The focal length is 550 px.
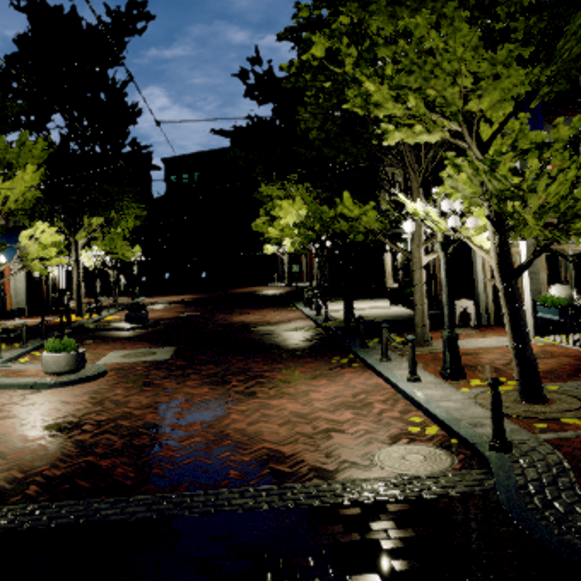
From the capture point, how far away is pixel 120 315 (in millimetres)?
29531

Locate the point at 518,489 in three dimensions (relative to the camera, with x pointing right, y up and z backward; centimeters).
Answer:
(237, -203, -620)

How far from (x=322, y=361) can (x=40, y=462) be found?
7.58m

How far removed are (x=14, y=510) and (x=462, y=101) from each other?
789cm

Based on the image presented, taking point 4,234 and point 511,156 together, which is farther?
point 4,234

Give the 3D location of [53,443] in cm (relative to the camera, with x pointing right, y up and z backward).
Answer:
(-372, -234, -862)

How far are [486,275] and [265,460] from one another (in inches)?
481

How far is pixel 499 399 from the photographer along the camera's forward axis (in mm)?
7108

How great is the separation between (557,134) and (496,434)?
4.94 meters

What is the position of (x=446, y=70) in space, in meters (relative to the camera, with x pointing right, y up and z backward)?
(2.21, 3.15, -7.62)

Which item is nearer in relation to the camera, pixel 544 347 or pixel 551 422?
pixel 551 422

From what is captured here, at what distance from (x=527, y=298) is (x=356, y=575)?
38.8 feet

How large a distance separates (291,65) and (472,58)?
288 centimetres

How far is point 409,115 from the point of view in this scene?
879cm

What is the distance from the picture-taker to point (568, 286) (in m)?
14.8

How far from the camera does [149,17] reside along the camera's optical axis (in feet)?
89.4

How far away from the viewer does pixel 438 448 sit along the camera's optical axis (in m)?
7.72

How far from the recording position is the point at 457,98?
7.92 meters

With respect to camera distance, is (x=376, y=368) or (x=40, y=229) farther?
(x=40, y=229)

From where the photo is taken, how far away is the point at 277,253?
49542 millimetres

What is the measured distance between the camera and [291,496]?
6.43 meters

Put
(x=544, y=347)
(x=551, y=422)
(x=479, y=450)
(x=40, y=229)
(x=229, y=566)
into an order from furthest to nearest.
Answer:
1. (x=40, y=229)
2. (x=544, y=347)
3. (x=551, y=422)
4. (x=479, y=450)
5. (x=229, y=566)

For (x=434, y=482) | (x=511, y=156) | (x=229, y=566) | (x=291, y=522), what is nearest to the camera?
(x=229, y=566)
